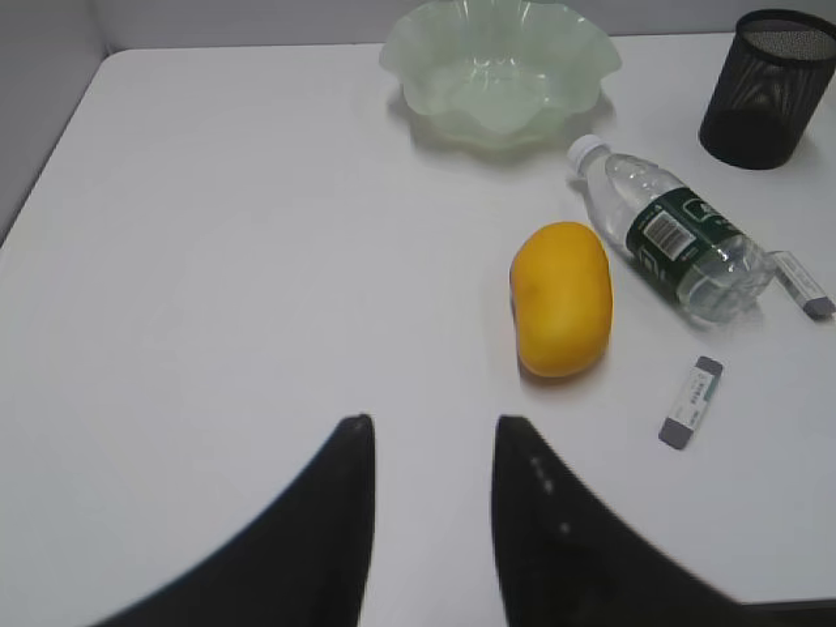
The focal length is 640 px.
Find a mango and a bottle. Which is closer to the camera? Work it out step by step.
Mango: pixel (562, 288), depth: about 39.3 cm
Bottle: pixel (645, 212), depth: about 44.2 cm
Compare the depths: 39.3 < 44.2
Closer: mango
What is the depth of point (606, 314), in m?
0.394
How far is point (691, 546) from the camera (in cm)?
34.3
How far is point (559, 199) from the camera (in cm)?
52.2
